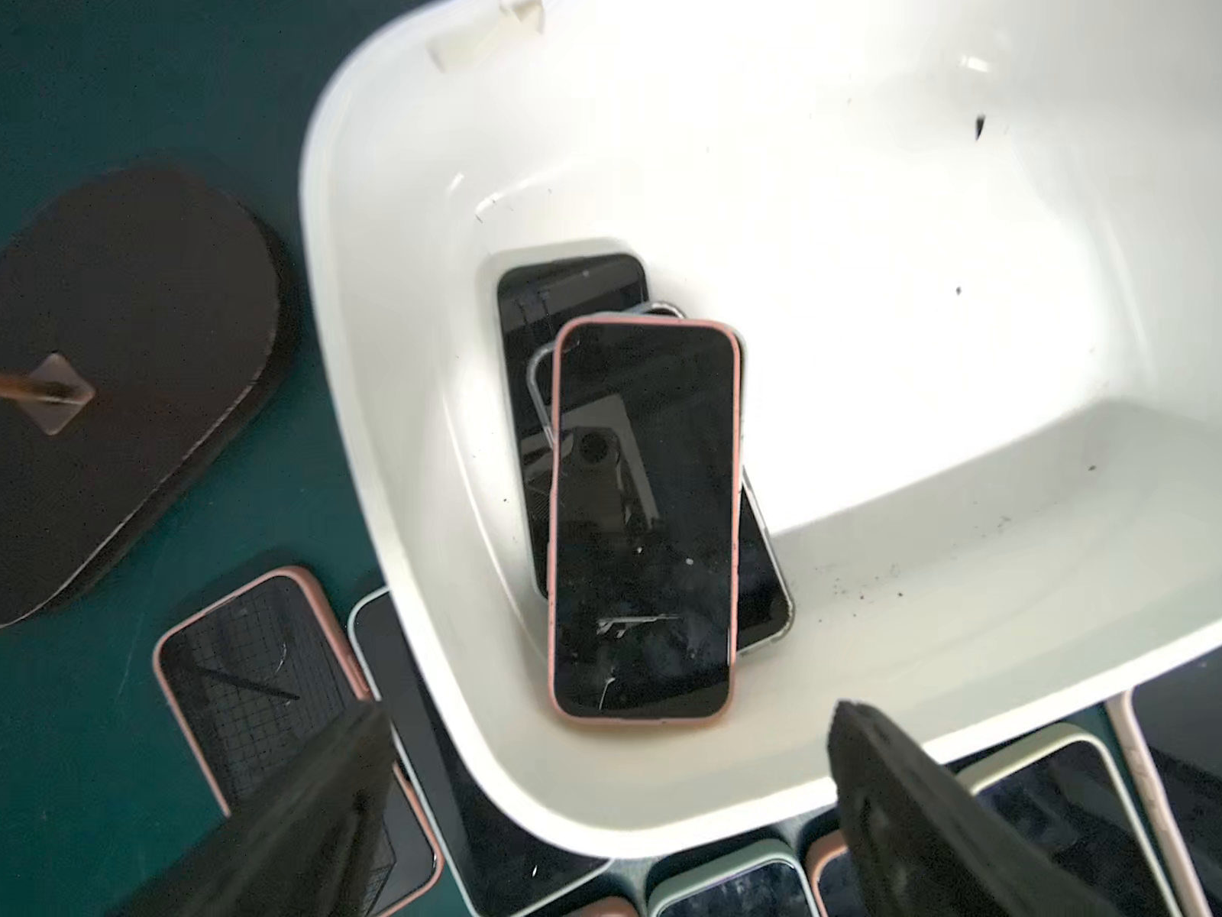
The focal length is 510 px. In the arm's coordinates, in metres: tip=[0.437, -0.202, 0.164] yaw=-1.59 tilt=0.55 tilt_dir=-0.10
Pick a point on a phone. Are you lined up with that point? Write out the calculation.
Phone: pixel (643, 578)
Spot straight below the gripper: (600, 605)
Error right in the image ≈ 0.017 m
Error up in the image ≈ 0.010 m
Image right, in the arm's axes = (cos(yaw), sin(yaw)) = (cos(-1.59), sin(-1.59)) = (-0.019, -1.000)
Image up, in the arm's axes = (-sin(yaw), cos(yaw)) = (1.000, -0.019)
Move = error right × image right + error up × image up = 0.017 × (-0.019, -1.000) + 0.010 × (1.000, -0.019) = (0.010, -0.017) m
Goal = tip + move = (0.437, -0.202) + (0.010, -0.017) = (0.447, -0.219) m
Length of the move = √(0.010² + (-0.017)²) = 0.01972 m
Lined up (within 0.02 m)? 0.01972 < 0.02, so yes
